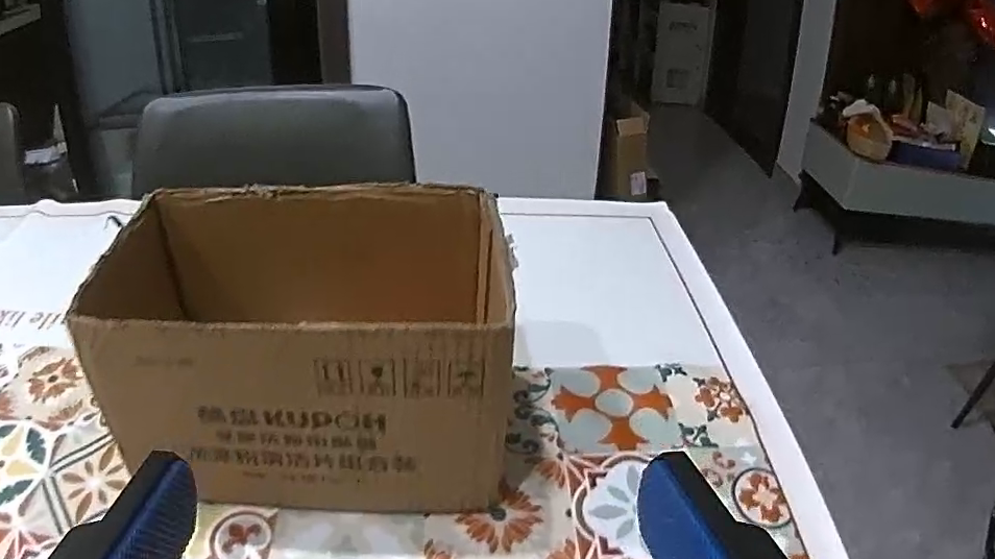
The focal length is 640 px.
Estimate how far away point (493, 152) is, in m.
1.53
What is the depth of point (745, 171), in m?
2.64
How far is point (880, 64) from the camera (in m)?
1.95
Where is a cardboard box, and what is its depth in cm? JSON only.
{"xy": [317, 347], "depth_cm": 29.9}
